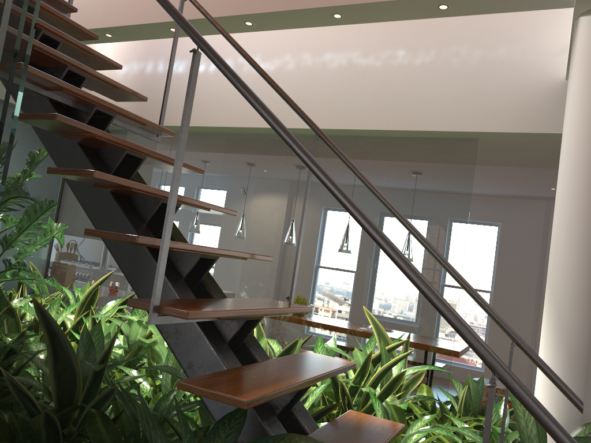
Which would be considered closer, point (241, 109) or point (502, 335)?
point (241, 109)

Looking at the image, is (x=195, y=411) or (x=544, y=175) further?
(x=544, y=175)

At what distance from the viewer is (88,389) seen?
1918 millimetres

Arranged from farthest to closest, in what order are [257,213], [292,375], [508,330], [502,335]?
[502,335] → [257,213] → [508,330] → [292,375]

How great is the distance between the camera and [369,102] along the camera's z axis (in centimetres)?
336

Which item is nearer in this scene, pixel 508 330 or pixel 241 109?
pixel 508 330

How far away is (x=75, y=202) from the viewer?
15.1ft

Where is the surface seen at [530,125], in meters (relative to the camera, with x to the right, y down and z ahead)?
(1.34, -0.55, 2.92)

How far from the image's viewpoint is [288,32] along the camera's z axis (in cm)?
371

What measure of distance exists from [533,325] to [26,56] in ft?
23.6

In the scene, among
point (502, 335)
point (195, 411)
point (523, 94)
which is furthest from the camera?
point (502, 335)

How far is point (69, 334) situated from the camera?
3175mm

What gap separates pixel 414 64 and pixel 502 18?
1.85 ft

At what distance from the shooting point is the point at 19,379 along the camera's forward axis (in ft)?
6.46

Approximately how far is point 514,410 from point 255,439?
3.52 feet

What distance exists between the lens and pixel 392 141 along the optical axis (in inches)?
135

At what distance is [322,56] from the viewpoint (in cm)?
356

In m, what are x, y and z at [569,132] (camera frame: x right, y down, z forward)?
(1.15, -0.37, 2.15)

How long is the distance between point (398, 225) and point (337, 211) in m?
0.43

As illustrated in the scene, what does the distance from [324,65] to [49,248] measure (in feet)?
9.78

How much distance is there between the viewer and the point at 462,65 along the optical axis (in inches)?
123

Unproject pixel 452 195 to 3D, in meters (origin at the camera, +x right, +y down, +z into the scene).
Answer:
(0.98, -0.16, 3.20)

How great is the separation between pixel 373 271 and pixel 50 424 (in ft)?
7.24
